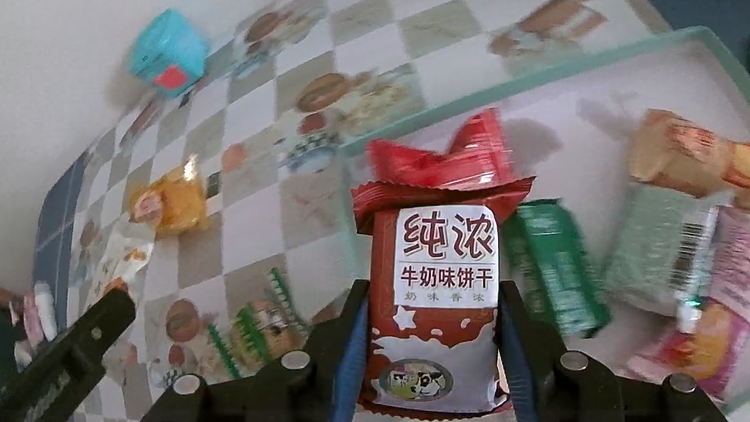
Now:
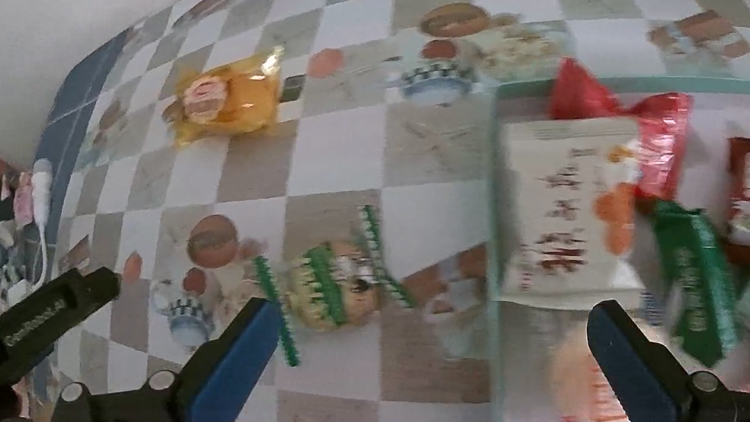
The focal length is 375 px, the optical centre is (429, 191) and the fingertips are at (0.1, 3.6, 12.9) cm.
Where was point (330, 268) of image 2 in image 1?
[254, 322]
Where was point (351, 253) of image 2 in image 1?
[266, 307]
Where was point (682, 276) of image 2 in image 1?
[521, 262]
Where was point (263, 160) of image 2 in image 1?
[204, 249]
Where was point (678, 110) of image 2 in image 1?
[485, 129]
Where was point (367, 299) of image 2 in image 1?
[283, 339]
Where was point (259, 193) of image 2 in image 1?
[205, 276]
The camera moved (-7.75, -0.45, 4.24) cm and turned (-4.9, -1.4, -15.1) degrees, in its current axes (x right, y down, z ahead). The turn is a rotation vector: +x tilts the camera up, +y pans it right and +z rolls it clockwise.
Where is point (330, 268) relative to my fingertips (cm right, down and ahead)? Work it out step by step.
Match in image 1: (254, 322)
Lens distortion: too large to triangulate
Depth ≈ 18.9 cm
Right of the camera ≈ -5.2 cm
Down from the camera ≈ 4.0 cm
Offset = (right, down, depth) − fingertips = (-5.2, 4.0, 18.9) − (0.1, 3.6, 12.9) = (-5.3, 0.4, 6.0) cm
Between the fingers? no
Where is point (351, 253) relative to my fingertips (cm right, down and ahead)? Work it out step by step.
Match in image 1: (266, 307)
Lens distortion: too large to triangulate
Depth ≈ 19.3 cm
Right of the camera = (x − centre x) × depth / focal length = (351 − 429) × 19.3 / 375 = -4.0 cm
Down from the camera = (y − centre y) × depth / focal length = (253 − 191) × 19.3 / 375 = 3.2 cm
Offset = (right, down, depth) − fingertips = (-4.0, 3.2, 19.3) − (0.1, 3.6, 12.9) = (-4.1, -0.4, 6.4) cm
Between the fingers? no
